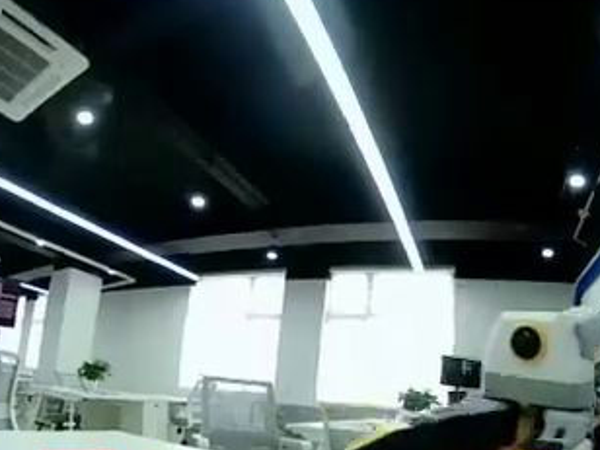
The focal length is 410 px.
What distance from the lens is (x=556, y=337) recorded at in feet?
0.702

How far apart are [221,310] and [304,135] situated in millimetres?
3072

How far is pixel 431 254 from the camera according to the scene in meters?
4.779

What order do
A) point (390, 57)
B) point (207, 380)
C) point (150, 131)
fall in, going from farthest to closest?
1. point (150, 131)
2. point (390, 57)
3. point (207, 380)

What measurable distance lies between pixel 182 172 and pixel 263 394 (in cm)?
236.1

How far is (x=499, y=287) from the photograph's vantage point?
4.556 metres

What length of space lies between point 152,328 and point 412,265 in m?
3.724

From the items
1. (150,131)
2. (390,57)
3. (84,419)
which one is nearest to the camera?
(390,57)

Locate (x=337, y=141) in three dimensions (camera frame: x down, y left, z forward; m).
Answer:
(-0.682, -0.281, 3.279)

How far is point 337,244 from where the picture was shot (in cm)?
508.7

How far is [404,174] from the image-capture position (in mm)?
3565

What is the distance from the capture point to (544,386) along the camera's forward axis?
0.210 metres

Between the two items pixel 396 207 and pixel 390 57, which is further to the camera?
pixel 396 207

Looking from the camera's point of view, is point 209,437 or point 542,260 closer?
point 209,437

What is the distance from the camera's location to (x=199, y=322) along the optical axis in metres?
5.452

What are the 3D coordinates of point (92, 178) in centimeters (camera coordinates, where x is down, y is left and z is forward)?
(-60.6, 209.5, 381.9)

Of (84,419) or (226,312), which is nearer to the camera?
(84,419)

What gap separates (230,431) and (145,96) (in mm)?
2364

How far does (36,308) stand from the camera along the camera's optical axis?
575.8 centimetres

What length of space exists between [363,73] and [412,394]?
2461mm

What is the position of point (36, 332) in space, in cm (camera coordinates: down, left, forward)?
(131.1, 432.6, 552.6)

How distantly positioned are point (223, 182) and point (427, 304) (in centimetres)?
276.0

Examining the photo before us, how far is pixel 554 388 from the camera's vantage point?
0.672 ft
